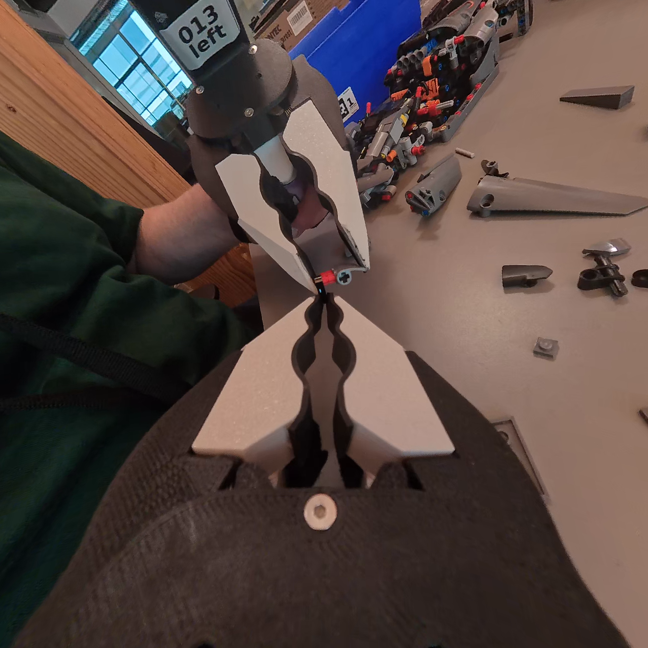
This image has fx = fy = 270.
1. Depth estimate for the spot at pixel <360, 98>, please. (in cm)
It's 38.9 centimetres away.
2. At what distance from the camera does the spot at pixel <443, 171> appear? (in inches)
Close to 8.6 inches.
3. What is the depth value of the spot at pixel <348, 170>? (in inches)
The spot at pixel <348, 170> sits about 5.8 inches away.
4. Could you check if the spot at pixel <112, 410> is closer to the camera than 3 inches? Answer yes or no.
no
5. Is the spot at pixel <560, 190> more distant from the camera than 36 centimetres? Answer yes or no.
no
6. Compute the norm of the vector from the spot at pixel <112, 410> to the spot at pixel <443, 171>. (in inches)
Close to 11.4 inches.
